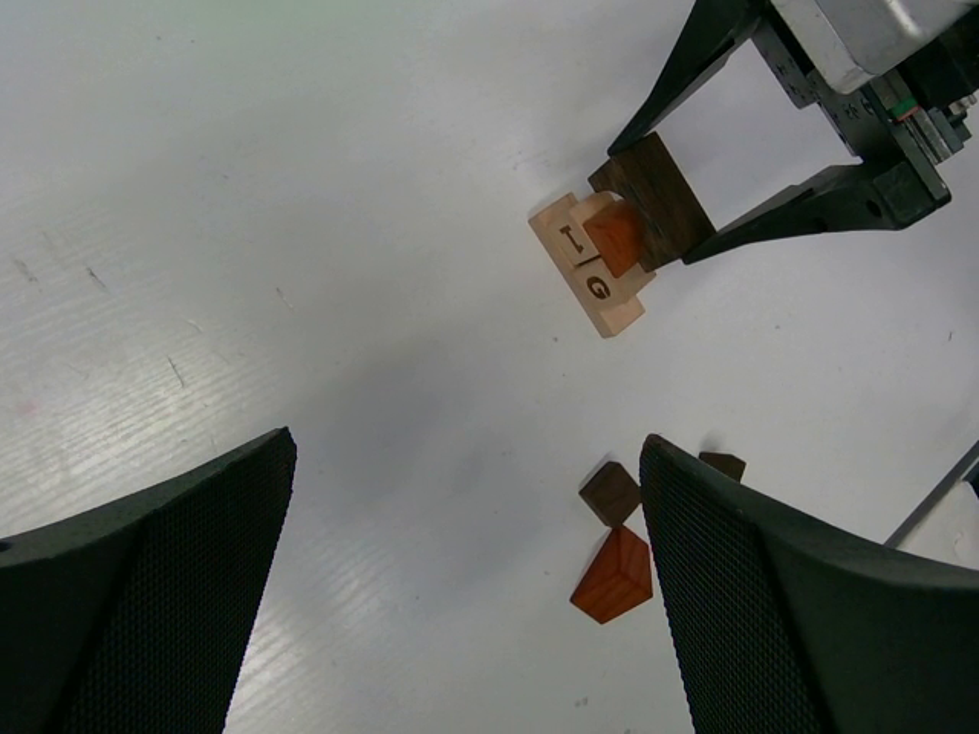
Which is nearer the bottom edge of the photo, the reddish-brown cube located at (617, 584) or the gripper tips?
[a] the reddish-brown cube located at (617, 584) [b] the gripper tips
[a]
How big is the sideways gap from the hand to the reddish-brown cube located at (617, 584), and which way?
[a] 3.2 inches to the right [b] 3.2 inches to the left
[a]
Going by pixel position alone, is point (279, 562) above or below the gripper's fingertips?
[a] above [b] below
[b]
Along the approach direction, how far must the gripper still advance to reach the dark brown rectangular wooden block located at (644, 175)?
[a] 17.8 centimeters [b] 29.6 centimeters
[a]
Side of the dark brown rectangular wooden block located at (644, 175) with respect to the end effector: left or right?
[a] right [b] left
[a]
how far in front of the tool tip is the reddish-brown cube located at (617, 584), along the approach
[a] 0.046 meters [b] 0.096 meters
[a]
